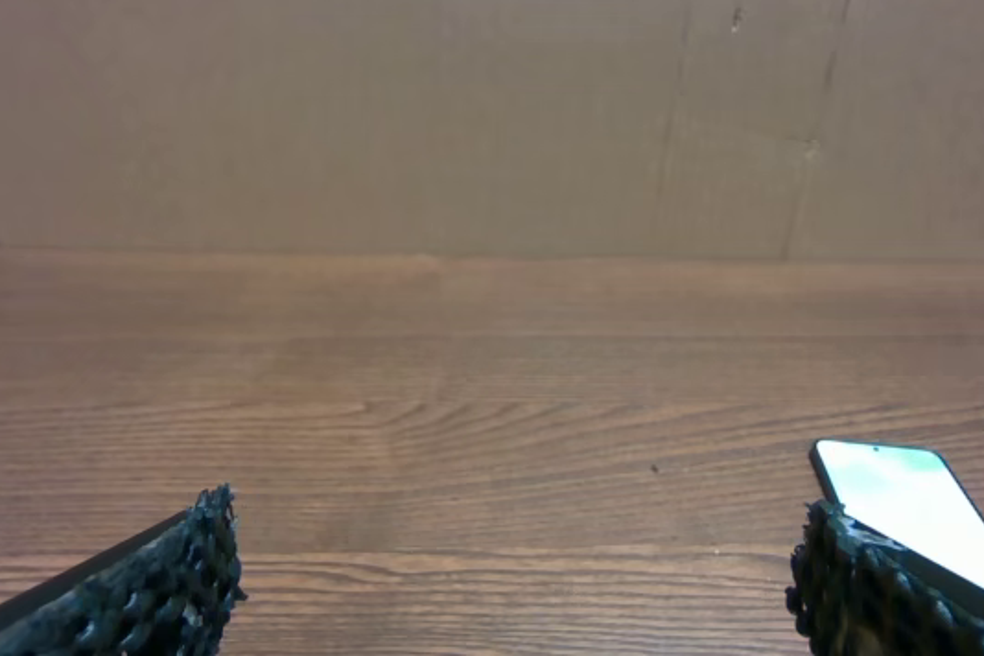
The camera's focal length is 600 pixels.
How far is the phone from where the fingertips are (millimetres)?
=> Around 319 millimeters to the phone.
